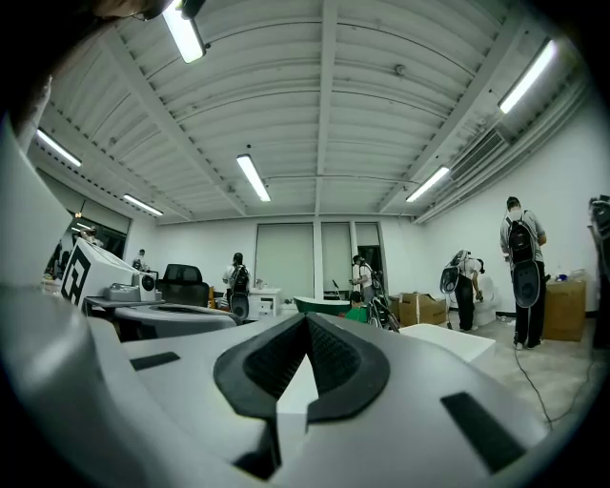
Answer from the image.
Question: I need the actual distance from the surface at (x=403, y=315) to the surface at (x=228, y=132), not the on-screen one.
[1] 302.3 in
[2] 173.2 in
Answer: [2]

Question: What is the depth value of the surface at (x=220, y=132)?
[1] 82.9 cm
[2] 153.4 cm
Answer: [2]

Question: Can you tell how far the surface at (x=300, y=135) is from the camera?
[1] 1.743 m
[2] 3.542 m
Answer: [1]

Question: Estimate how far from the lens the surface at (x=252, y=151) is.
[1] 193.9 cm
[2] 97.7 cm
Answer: [1]

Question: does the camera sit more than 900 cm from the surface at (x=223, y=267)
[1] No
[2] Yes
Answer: [1]

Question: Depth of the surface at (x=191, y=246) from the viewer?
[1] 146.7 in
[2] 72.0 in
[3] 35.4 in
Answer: [1]

